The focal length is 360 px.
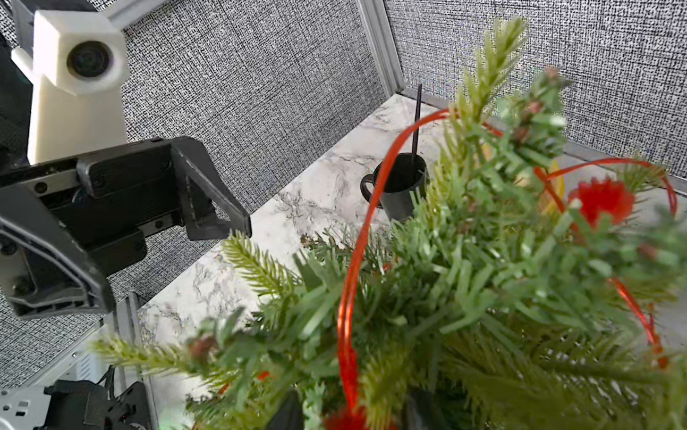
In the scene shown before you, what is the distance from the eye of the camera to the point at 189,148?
0.797 feet

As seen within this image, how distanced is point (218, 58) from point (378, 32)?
14.04 inches

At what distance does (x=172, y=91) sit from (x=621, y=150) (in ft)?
2.417

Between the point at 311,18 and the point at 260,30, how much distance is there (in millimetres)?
113

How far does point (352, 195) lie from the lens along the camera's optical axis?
70.0cm

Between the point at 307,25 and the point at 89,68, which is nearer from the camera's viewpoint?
the point at 89,68

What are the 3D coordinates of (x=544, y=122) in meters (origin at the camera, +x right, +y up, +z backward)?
(0.048, 0.021, -0.084)

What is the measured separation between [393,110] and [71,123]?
2.286ft

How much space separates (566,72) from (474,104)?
52.3 centimetres

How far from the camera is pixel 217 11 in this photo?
63.2cm

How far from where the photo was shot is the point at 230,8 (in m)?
0.642

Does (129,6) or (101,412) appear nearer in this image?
(101,412)

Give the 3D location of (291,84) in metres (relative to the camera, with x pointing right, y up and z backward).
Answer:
(-0.110, 0.263, -0.766)

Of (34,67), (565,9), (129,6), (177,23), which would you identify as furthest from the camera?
(177,23)

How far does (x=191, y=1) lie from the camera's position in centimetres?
60.6

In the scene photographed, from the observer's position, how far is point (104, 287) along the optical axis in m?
0.157

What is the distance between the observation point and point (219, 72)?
0.680 m

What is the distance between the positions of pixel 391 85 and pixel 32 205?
2.701 feet

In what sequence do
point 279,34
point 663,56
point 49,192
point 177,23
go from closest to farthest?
point 49,192
point 663,56
point 177,23
point 279,34

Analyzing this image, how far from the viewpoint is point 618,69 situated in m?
0.448

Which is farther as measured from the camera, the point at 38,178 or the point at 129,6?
the point at 129,6

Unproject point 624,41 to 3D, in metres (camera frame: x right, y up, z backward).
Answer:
(0.343, 0.198, -0.423)

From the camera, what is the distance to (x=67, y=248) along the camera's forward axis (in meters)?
0.160
